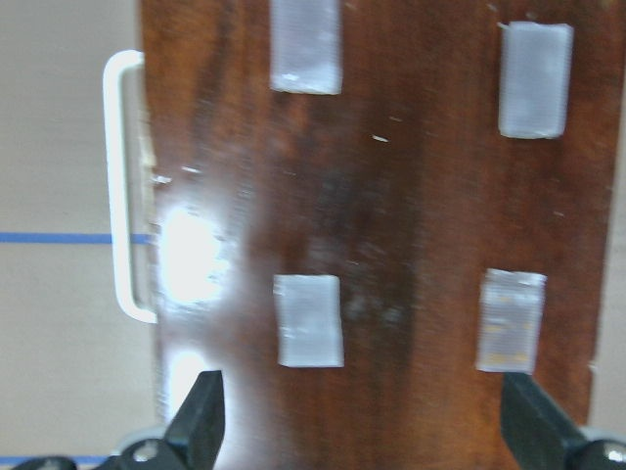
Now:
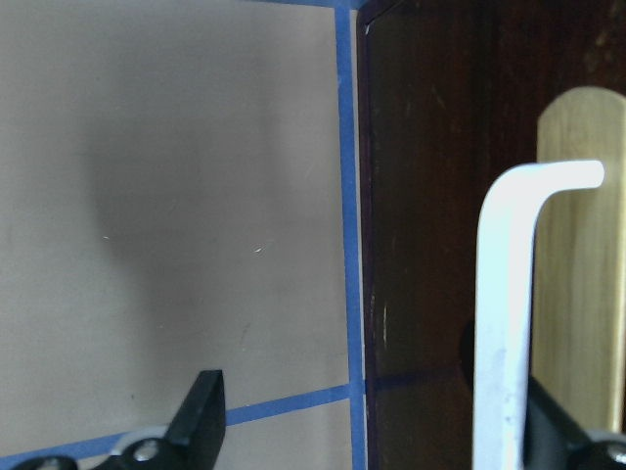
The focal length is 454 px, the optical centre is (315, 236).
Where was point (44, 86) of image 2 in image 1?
[26, 38]
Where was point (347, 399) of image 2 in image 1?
hidden
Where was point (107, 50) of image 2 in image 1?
[58, 18]
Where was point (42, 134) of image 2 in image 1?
[24, 63]
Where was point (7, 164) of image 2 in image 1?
[7, 79]
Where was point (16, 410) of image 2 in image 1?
[6, 210]
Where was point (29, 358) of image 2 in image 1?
[13, 183]
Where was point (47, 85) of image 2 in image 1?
[28, 37]
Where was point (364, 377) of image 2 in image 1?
hidden
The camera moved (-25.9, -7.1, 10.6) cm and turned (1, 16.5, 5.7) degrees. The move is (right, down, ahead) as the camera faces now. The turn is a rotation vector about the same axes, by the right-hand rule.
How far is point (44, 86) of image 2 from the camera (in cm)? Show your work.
Same point in image 1: (26, 38)
Lens distortion: small
Corrected for the turn = (26, 38) rotated by (-1, -16.5, -5.7) degrees = (-229, 37)
Parallax in x = -229 - 44 = -273 px
Pixels from centre = -229 - 315 = -544 px
Depth = (focal length · move right - pixels from centre · move ahead) / parallax = (454 · (-25.9) - (-544) · 10.6) / (-273) = (-11758.6 - (-5766.4)) / (-273) = -5992.2 / (-273) = 21.9 cm
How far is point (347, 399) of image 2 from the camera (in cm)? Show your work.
Same point in image 1: hidden, so can't triangulate
Depth ≈ 29.5 cm
